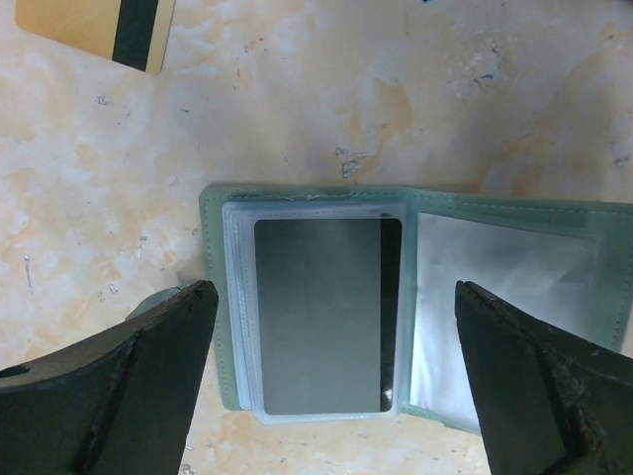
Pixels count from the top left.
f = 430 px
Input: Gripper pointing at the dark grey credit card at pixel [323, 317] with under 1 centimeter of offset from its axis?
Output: Nope.
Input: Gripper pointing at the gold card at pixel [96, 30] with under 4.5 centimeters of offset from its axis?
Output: Nope.
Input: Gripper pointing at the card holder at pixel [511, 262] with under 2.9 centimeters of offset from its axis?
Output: Nope.
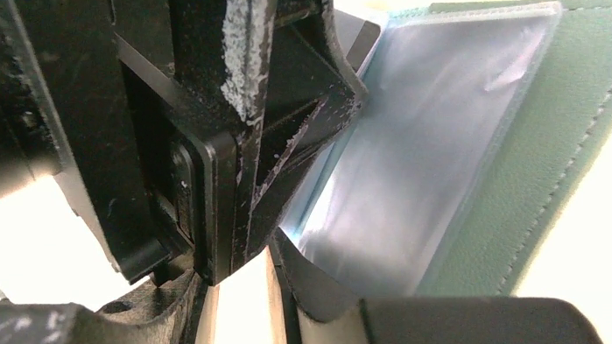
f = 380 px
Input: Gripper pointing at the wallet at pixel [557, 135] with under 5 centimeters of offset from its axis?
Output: Nope.
